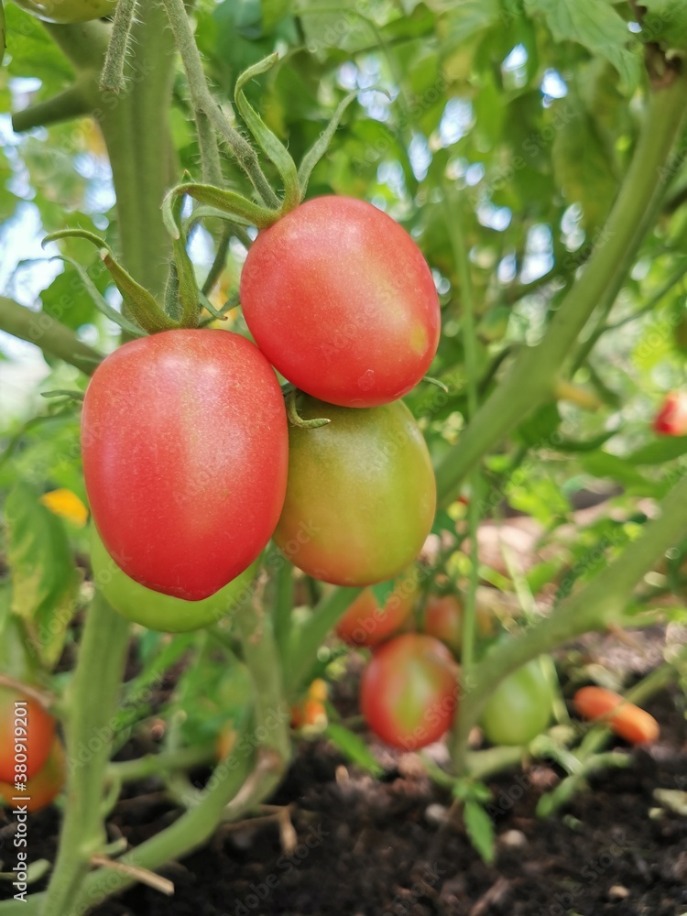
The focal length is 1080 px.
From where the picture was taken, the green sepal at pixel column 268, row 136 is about 261 millimeters away.
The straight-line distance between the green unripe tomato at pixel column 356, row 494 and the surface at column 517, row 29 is 197 millimeters.
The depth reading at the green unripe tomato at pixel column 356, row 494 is 294 millimeters.
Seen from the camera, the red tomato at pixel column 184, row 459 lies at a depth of 253 millimeters.
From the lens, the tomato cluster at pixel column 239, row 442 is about 256 millimeters away.
